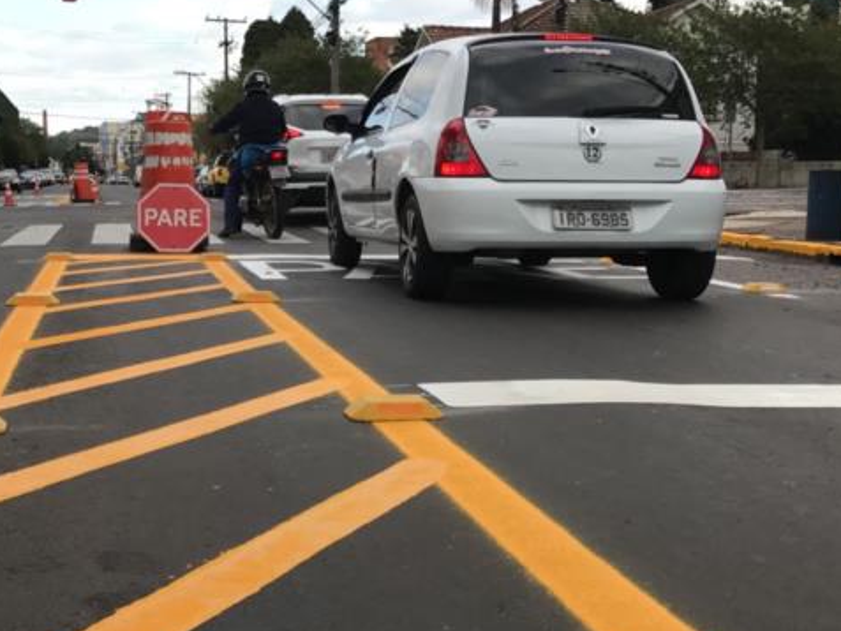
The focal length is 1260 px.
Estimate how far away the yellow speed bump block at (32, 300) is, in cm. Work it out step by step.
Edges: (7, 300), (58, 299)
Real span: about 33.7 cm
Apparent span = sqrt((58 - 7)^2 + (300 - 299)^2) = 51 px
Distance from the camera = focal length * real span / apparent span = 1260 * 33.7 / 51 = 832.6 cm
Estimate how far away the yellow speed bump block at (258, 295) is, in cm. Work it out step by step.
Edges: (232, 296), (277, 296)
Real span: about 29.6 cm
Apparent span = 277 - 232 = 45 px
Distance from the camera = focal length * real span / apparent span = 1260 * 29.6 / 45 = 828.8 cm
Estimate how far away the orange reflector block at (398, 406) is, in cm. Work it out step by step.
Edges: (343, 411), (440, 408)
Real span: about 36.9 cm
Apparent span = sqrt((440 - 343)^2 + (411 - 408)^2) = 97 px
Distance from the camera = focal length * real span / apparent span = 1260 * 36.9 / 97 = 479.3 cm
